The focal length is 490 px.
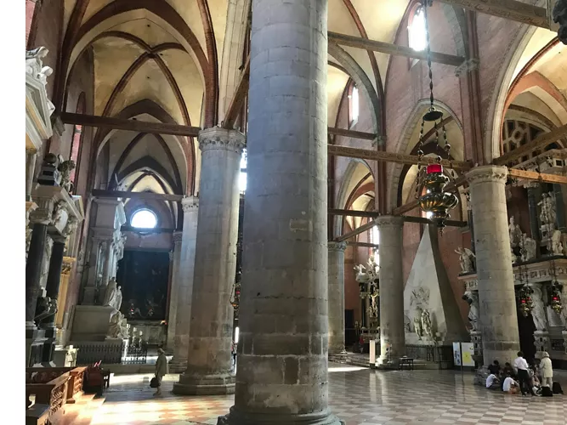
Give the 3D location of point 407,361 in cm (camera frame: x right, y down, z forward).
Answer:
(460, 553, 1786)

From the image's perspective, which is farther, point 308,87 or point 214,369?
point 214,369

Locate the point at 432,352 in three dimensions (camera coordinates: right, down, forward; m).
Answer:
(6.04, 5.68, 19.53)

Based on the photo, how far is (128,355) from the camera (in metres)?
24.7

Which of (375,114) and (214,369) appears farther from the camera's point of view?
(375,114)

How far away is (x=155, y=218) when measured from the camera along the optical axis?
39.1m

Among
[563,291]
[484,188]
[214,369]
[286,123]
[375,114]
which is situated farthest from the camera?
[375,114]

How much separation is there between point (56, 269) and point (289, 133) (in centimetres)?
1117

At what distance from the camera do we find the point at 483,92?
14.1 meters

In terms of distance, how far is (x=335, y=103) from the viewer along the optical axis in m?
25.0

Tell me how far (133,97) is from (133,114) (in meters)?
0.95

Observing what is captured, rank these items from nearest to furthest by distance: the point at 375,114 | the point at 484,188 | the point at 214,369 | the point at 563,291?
the point at 214,369
the point at 484,188
the point at 563,291
the point at 375,114

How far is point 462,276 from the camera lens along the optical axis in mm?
20966

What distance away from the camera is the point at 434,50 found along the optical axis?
54.5ft

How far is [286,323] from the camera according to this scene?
4798mm

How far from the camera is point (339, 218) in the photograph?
26.3 metres

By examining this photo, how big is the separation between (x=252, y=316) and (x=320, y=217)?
127 cm

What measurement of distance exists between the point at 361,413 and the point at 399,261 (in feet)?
35.8

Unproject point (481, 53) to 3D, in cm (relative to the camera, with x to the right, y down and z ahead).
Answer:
(593, -475, 1432)

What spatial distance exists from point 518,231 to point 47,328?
16.7 meters

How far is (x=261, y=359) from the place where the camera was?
4.75 meters

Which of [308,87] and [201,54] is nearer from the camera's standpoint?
[308,87]

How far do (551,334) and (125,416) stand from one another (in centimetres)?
1471
